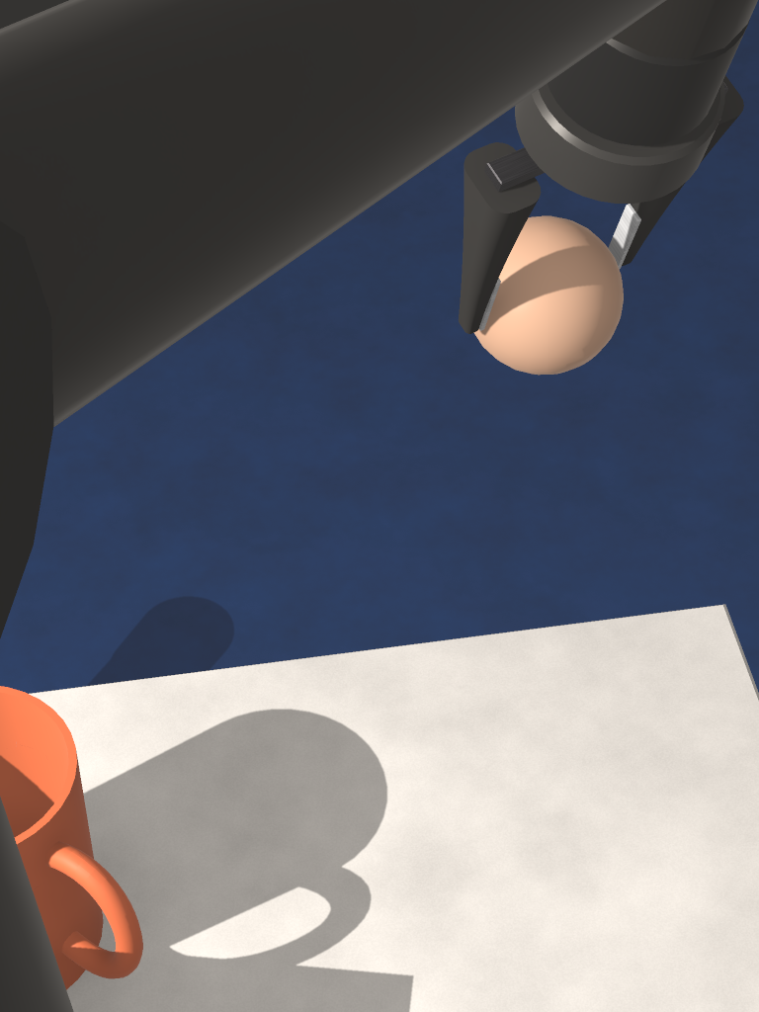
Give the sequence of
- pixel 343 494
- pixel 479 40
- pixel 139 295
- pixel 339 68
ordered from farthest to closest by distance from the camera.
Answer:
1. pixel 343 494
2. pixel 479 40
3. pixel 339 68
4. pixel 139 295

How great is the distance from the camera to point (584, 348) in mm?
921

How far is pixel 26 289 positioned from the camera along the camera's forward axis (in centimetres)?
30.7

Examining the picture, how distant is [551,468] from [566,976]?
1.312 metres

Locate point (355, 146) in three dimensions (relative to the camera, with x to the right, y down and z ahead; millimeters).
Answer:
(-5, -68, 420)

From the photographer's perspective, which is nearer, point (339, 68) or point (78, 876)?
point (339, 68)

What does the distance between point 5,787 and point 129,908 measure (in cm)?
10.2

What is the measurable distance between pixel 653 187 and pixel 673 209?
5.450 feet

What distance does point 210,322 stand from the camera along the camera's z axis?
2307 mm

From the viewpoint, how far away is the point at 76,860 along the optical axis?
792mm

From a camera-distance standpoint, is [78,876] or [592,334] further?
[592,334]

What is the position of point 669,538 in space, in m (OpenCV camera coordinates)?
(0.272, 0.030, 2.082)

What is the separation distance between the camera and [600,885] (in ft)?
2.917

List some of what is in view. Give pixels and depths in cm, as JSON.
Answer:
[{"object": "ball", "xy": [553, 298], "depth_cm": 90.6}]

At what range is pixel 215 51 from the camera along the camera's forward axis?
0.387 meters

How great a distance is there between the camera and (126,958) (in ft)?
2.651

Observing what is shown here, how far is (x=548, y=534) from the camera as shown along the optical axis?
2.087m

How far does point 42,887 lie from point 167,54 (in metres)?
0.487
